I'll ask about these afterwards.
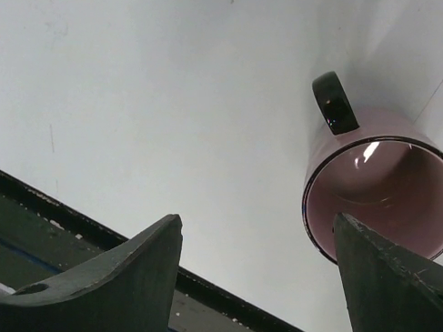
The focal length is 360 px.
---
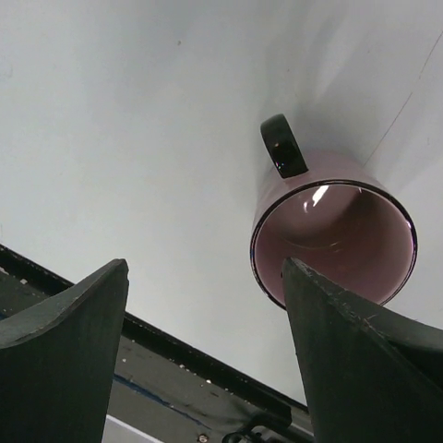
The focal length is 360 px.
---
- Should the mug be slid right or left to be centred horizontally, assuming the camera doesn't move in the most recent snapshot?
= left
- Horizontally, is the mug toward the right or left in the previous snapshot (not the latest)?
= right
